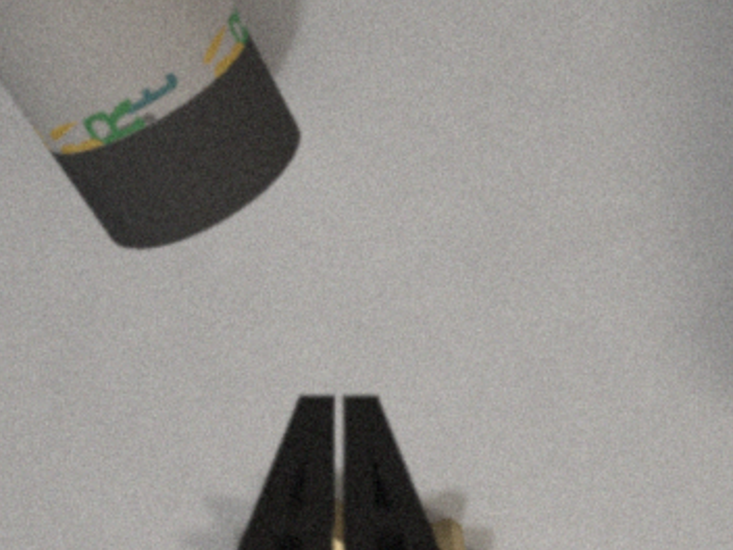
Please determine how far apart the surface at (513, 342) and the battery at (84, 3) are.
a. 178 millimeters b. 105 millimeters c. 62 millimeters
b
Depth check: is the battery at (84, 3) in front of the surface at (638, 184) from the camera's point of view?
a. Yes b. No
a
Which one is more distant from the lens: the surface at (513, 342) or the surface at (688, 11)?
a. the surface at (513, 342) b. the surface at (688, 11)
a
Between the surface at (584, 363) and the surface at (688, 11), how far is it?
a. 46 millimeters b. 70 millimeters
b
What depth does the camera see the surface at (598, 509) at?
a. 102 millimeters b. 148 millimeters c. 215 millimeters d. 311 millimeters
c
